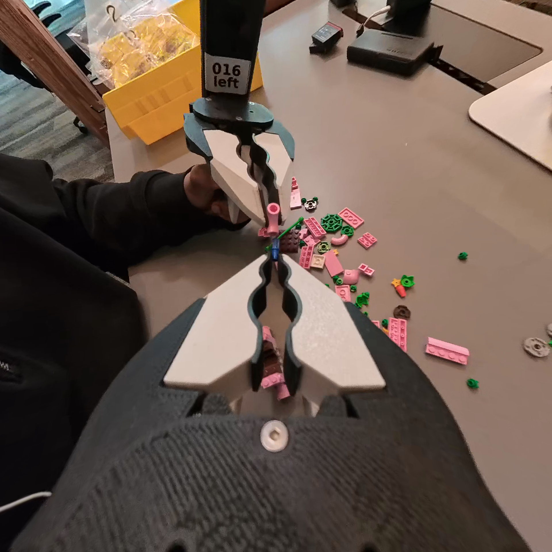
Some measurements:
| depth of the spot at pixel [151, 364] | 0.069 m |
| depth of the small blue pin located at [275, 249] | 0.148 m |
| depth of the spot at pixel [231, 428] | 0.051 m |
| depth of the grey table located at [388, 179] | 0.313 m |
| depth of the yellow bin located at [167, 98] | 0.416 m |
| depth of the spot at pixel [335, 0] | 0.506 m |
